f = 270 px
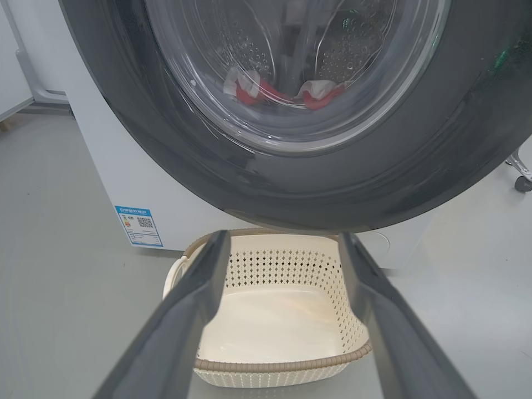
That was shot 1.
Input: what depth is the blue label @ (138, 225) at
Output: 546 mm
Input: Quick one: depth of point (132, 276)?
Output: 565 mm
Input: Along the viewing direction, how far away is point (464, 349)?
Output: 448 mm
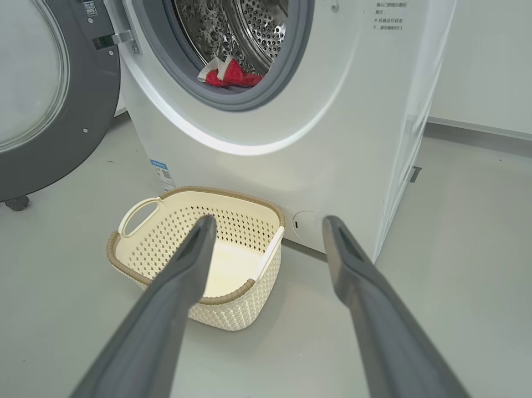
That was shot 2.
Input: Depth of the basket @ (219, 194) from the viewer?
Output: 559 mm
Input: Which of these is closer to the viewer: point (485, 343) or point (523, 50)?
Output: Point (485, 343)
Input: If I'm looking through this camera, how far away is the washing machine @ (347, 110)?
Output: 361 mm
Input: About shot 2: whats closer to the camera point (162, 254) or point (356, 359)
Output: Point (356, 359)
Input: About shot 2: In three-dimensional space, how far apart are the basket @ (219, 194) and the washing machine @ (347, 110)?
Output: 302 mm
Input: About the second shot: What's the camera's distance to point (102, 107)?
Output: 499 mm
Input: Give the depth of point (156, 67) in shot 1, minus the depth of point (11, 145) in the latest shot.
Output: -54 mm
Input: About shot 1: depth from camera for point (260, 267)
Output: 516 mm
